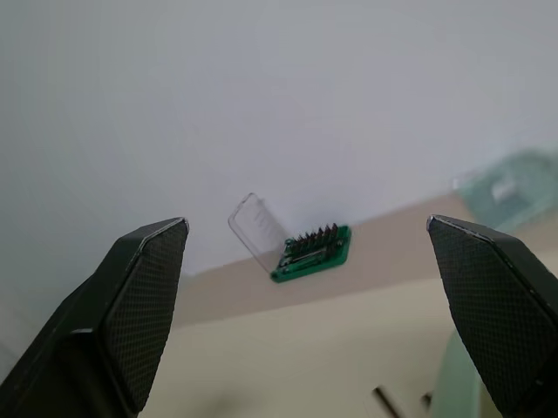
* **depth at the surface at [504, 265]:** 6.8 centimetres
* **depth at the surface at [283, 262]:** 69.5 centimetres
* **depth at the surface at [85, 209]:** 92.3 centimetres
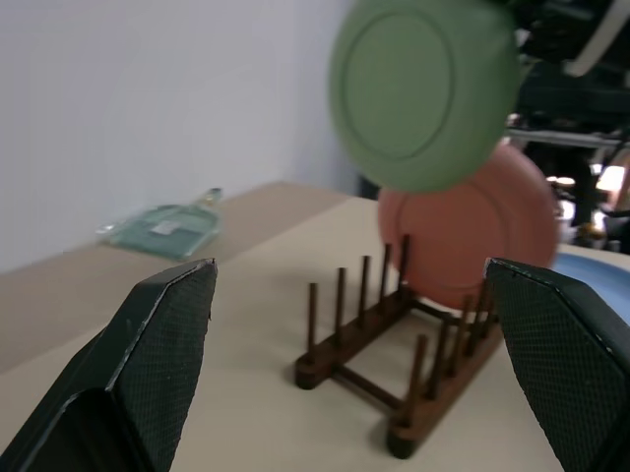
* **depth at the surface at [377, 425]:** 30.2 centimetres
* **depth at the surface at [143, 448]:** 6.3 centimetres
* **depth at the surface at [391, 332]:** 41.5 centimetres
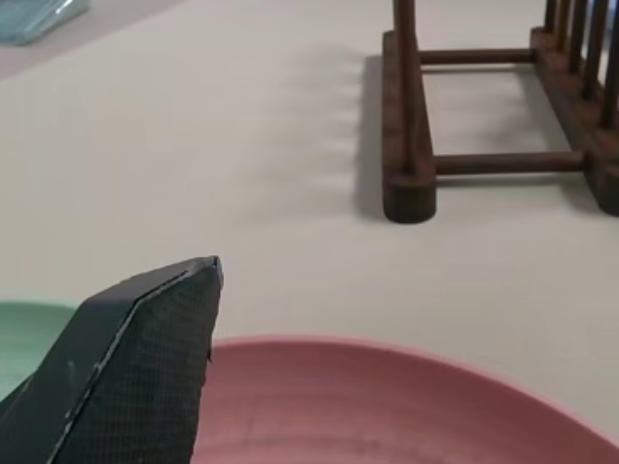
* **depth at the surface at [527, 79]:** 40.6 centimetres
* **depth at the surface at [407, 121]:** 28.8 centimetres
* **depth at the surface at [103, 369]:** 6.9 centimetres
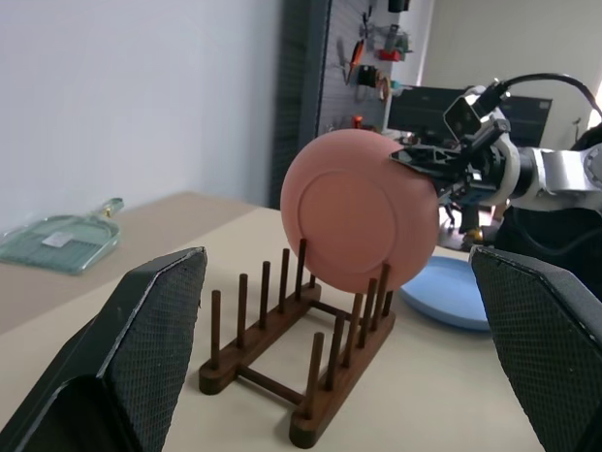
* **depth at the surface at [360, 207]:** 38.3 centimetres
* **depth at the surface at [205, 394]:** 32.6 centimetres
* **depth at the surface at [99, 276]:** 50.4 centimetres
